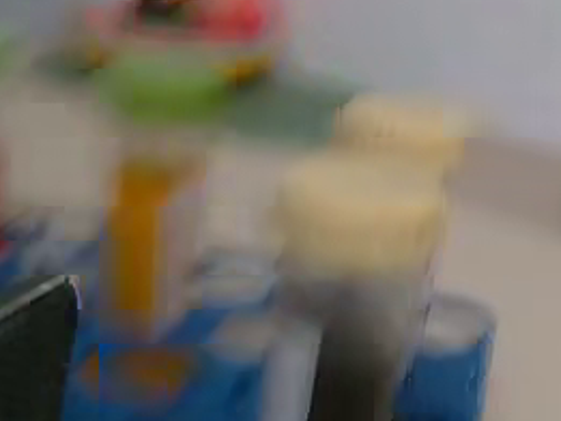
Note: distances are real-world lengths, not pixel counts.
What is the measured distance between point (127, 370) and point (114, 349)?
13 millimetres

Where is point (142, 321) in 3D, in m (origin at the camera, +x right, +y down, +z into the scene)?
(-0.039, 0.032, 0.242)

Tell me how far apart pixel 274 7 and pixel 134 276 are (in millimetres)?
617

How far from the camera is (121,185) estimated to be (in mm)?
234

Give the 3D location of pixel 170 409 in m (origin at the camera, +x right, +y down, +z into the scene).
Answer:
(-0.027, 0.049, 0.206)

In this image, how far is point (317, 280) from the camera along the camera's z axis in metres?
0.155

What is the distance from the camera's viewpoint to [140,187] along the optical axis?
0.758ft

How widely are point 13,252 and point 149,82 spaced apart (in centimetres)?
9.1

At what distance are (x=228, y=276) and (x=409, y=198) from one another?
0.473 ft

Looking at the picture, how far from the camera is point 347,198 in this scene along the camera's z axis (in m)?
0.148

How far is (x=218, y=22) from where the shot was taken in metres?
0.758

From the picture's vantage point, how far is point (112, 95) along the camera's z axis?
0.741ft

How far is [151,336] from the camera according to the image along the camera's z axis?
0.240 m

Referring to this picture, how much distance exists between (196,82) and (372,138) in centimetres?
4.9

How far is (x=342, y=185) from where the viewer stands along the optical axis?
150 millimetres

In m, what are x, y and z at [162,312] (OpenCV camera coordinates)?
(-0.033, 0.029, 0.241)

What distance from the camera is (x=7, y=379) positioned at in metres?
0.078
